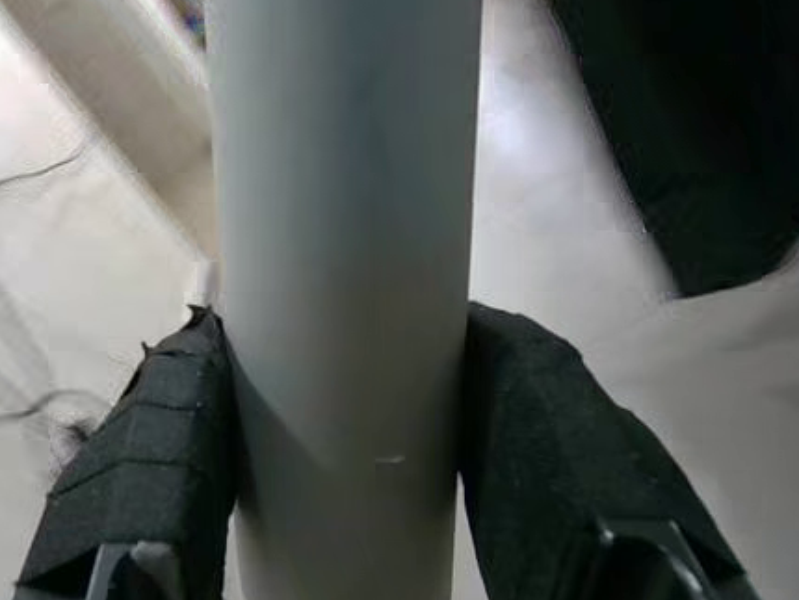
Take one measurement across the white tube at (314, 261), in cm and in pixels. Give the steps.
Real size ≈ 2.7 cm
Endpoints: (222, 261), (467, 261)
Size in the image = 467 − 222 = 245 px
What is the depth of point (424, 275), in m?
0.078
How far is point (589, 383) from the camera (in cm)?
7.5
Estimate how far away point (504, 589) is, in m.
0.075
